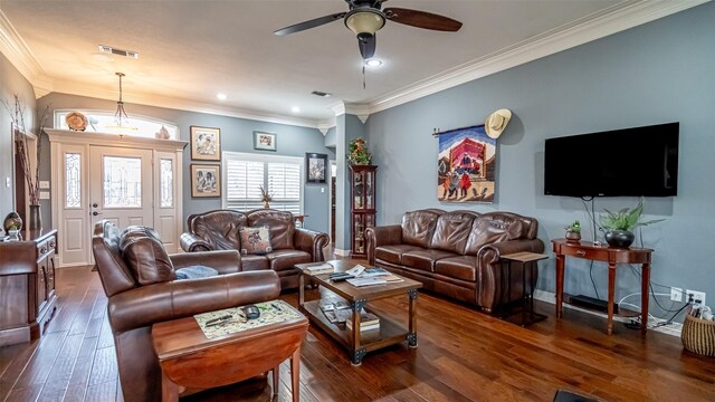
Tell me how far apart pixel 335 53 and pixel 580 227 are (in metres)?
3.28

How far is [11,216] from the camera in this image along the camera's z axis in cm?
304

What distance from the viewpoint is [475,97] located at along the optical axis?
4.52 meters

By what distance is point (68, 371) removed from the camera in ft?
7.29

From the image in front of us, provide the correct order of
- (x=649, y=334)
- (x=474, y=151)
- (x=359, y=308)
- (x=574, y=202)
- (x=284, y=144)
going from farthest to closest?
(x=284, y=144), (x=474, y=151), (x=574, y=202), (x=649, y=334), (x=359, y=308)

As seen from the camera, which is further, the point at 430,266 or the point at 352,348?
the point at 430,266

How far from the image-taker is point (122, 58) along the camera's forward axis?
13.6ft

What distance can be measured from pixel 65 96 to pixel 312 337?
5.57m

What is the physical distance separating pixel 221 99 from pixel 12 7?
312cm

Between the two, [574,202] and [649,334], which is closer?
[649,334]

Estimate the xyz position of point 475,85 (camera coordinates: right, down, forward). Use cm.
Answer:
(159, -156, 451)

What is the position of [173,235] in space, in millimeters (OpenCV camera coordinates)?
(-3315, 615, 6043)

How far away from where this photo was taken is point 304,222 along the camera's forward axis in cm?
757

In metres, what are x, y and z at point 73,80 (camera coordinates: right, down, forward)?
(-4.34, -1.83, 5.11)

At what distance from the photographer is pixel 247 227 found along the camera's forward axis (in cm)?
442

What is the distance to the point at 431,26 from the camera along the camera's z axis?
8.50 feet

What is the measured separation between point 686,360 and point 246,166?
6.68m

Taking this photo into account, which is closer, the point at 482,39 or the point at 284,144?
the point at 482,39

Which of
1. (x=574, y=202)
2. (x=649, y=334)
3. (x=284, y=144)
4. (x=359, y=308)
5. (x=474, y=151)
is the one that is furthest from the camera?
(x=284, y=144)

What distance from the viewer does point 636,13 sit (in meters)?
3.01

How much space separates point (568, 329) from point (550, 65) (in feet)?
9.05

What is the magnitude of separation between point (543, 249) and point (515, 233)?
0.35 metres

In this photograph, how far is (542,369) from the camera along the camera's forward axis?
7.51 feet
